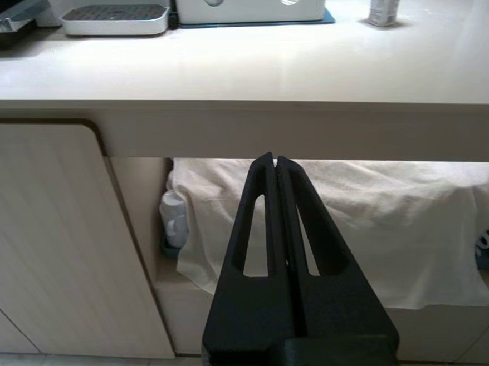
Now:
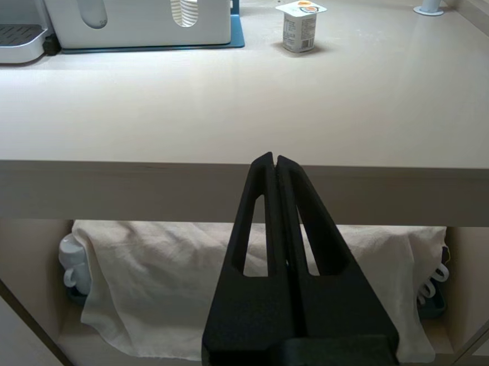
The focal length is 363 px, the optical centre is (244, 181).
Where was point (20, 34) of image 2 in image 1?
[147, 12]
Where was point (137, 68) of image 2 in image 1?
[252, 38]
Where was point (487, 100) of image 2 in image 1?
out of view
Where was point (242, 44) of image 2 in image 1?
[333, 20]
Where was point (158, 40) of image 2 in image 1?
[263, 16]
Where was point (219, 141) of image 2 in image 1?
[347, 88]
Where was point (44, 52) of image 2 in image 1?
[168, 26]
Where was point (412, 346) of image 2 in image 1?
[473, 290]
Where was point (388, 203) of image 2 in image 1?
[482, 137]
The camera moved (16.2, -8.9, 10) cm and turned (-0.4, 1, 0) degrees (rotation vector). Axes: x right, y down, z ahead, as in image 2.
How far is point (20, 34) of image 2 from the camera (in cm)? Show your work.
Match in image 1: (147, 12)
Lens distortion: small
Without the rotation = (147, 12) rotated by (0.4, -1, 0) degrees = (140, 8)
Parallax in x = 140 - 20 = 120 px
Pixels from centre = 140 - 244 = -104 px
Depth = (focal length · move right - pixels from centre · move ahead) / parallax = (363 · 16.2 - (-104) · 10) / 120 = (5880.6 - (-1040)) / 120 = 6920.6 / 120 = 57.7 cm
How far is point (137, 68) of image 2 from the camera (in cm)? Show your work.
Match in image 1: (252, 38)
Lens distortion: small
Without the rotation = (252, 38) rotated by (0.4, -1, 0) degrees = (246, 35)
Parallax in x = 246 - 137 = 109 px
Pixels from centre = 246 - 244 = 2 px
Depth = (focal length · move right - pixels from centre · move ahead) / parallax = (363 · 16.2 - 2 · 10) / 109 = (5880.6 - 20) / 109 = 5860.6 / 109 = 53.8 cm
